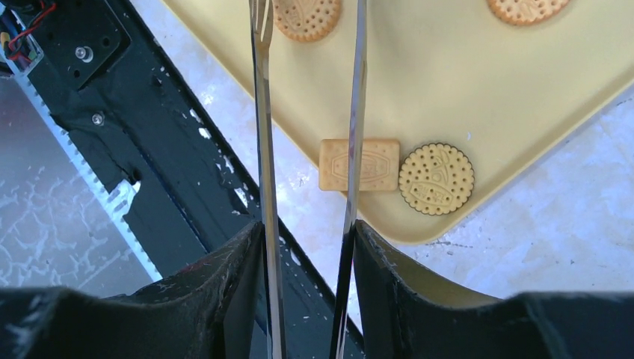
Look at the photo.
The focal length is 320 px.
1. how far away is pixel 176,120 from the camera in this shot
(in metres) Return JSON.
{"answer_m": 0.267}
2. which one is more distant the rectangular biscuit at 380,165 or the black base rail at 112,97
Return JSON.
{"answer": "black base rail"}
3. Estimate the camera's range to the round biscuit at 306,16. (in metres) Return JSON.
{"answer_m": 0.232}
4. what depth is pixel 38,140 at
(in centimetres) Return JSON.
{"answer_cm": 29.7}
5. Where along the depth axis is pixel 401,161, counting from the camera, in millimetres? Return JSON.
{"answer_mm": 230}
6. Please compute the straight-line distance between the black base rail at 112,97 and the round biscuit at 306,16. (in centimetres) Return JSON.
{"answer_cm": 18.0}
